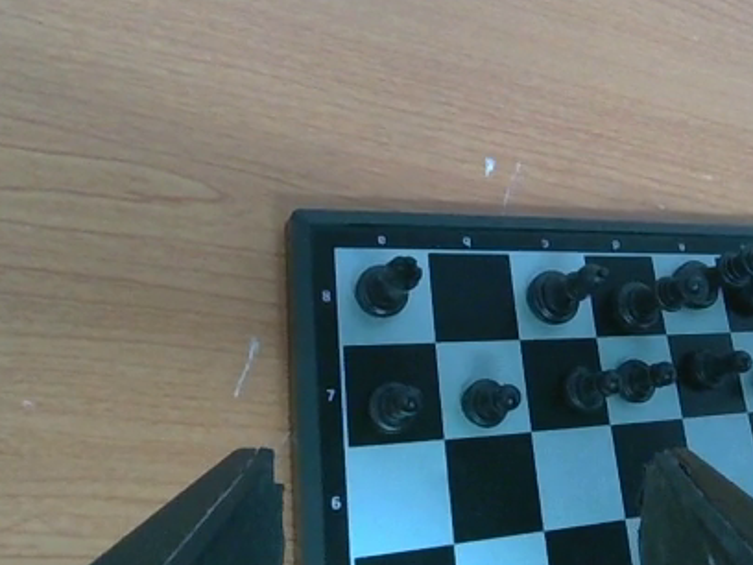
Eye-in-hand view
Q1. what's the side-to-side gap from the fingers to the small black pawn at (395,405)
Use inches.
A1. 0.8 in left

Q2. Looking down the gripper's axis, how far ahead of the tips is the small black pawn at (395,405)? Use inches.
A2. 4.1 in

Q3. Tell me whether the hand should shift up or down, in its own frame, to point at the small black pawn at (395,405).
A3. down

